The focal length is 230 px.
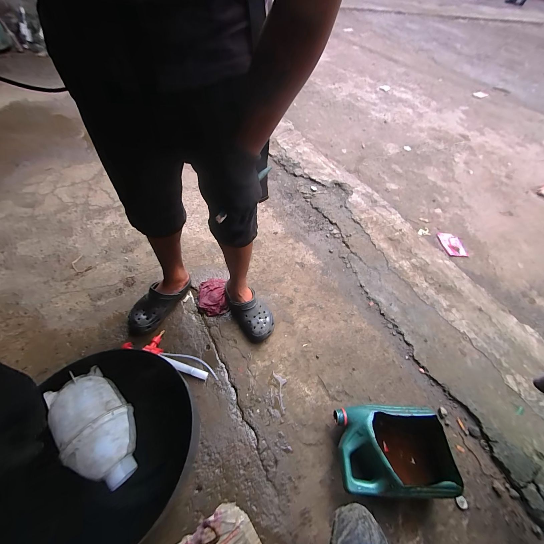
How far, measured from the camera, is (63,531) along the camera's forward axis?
0.36m

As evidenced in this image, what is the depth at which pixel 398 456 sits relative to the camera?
2.091 ft

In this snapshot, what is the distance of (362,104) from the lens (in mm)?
2061

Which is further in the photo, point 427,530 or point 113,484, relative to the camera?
point 427,530

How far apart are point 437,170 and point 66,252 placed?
2159mm

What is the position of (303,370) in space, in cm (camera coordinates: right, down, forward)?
(10.4, 32.8, 77.5)

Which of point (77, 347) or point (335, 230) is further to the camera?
point (335, 230)

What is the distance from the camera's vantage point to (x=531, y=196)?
4.995ft

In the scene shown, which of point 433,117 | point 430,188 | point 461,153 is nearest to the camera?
point 430,188

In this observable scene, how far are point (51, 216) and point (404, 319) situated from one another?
5.405ft

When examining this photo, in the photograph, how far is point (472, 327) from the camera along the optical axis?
913 millimetres

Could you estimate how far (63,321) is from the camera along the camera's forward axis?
0.81 m

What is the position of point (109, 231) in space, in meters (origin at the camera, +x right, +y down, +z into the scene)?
(-0.745, -0.187, 1.072)

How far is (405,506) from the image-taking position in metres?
0.60

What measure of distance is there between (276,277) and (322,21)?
79.1 cm

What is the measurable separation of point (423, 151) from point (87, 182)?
7.244 ft

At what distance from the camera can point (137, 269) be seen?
37.61 inches

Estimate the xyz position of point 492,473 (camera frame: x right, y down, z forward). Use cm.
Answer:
(62.1, 56.8, 65.6)

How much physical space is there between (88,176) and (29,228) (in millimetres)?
425

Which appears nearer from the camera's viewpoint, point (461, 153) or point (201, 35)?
point (201, 35)

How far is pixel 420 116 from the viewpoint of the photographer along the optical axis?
6.650 feet

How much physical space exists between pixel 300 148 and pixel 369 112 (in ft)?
2.88

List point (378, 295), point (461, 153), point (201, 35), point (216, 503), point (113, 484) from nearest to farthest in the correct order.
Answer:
point (201, 35)
point (113, 484)
point (216, 503)
point (378, 295)
point (461, 153)
